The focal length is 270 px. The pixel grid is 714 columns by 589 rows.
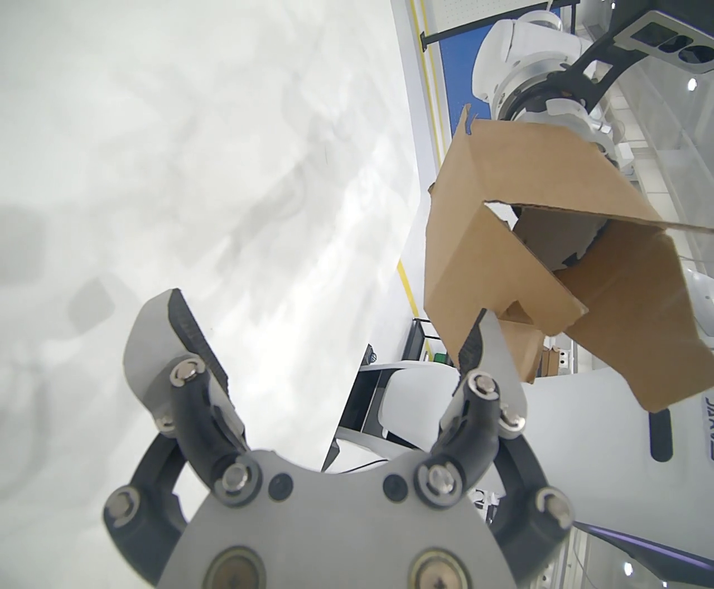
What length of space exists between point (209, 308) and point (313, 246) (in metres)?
0.148

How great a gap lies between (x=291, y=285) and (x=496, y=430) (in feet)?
0.796

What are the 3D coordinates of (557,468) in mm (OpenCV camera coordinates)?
(308, 241, 357)

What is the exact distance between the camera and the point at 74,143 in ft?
0.412

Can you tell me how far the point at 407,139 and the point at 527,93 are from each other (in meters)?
0.404

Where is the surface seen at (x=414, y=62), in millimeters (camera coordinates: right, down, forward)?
(633, -2046, 2199)

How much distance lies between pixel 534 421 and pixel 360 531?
49.6cm

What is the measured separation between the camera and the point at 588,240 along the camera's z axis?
13.8 centimetres

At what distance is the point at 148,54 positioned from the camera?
14.8 cm

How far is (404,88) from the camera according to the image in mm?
508

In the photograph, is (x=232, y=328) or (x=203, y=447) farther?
(x=232, y=328)

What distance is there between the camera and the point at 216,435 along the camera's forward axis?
7.0cm

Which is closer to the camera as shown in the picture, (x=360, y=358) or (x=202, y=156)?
(x=202, y=156)

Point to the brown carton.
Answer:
(463, 262)

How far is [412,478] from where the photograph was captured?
0.190ft

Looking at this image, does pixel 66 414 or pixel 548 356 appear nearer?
pixel 66 414

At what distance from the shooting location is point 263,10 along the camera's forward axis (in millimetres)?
214

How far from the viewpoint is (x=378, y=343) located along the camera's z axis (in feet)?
6.586
